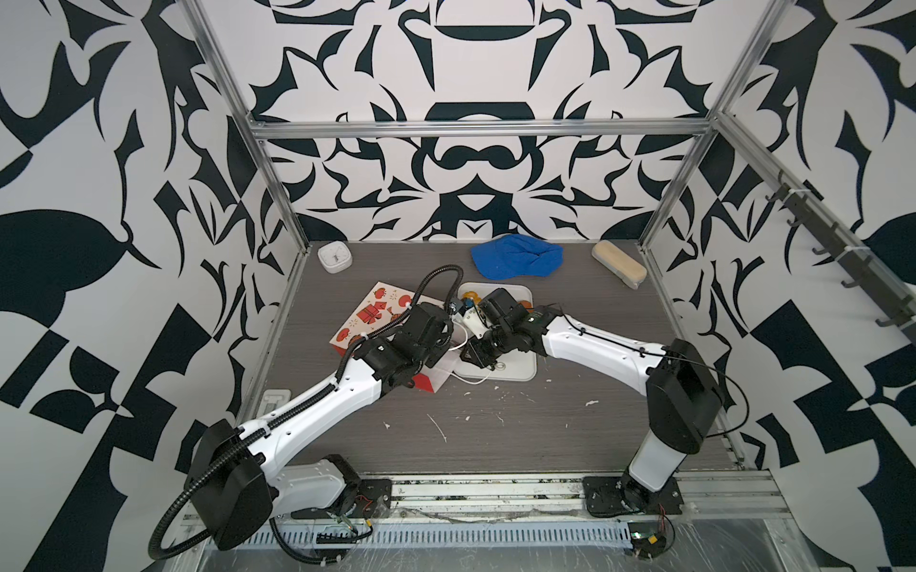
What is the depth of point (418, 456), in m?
0.808
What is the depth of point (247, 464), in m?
0.397
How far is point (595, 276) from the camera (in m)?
1.151
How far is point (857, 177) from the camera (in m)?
0.614
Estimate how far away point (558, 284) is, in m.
1.122
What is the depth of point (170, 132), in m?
0.709
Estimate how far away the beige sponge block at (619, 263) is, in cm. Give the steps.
Edge pixels: (595, 243), (643, 283)
Physical size ≈ 18.9 cm
Size in the image = √((643 − 595)² + (283 − 243)²) = 62 px
Focal length ≈ 360 px
Depth = focal length × physical size / size in the image = 360 × 18.9 / 62 = 109.7 cm
